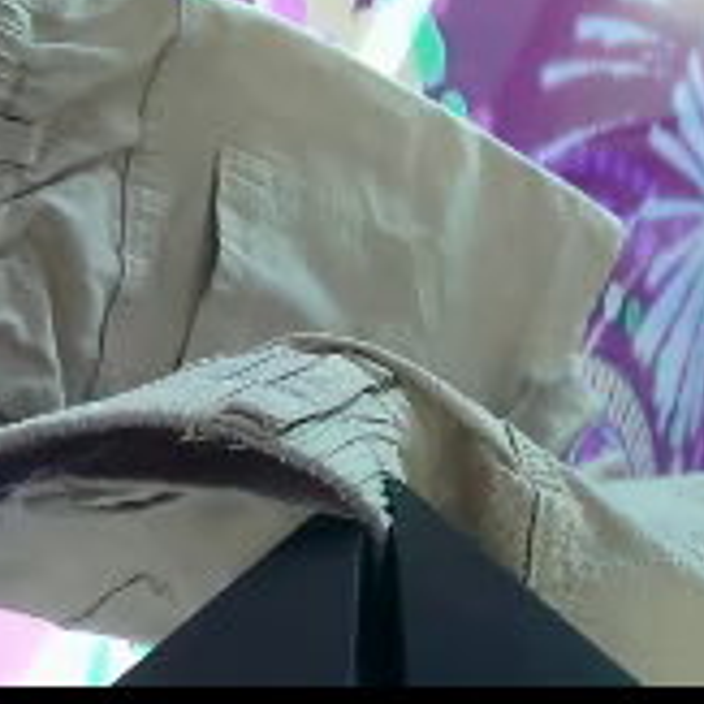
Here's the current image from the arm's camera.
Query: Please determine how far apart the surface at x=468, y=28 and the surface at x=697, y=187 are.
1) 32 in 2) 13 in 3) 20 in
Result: 2
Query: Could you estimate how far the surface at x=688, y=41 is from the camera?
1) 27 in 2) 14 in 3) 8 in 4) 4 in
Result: 1
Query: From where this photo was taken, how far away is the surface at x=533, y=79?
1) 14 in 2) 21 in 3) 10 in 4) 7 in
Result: 2
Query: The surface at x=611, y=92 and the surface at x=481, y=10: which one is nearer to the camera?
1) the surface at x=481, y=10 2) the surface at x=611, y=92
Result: 1
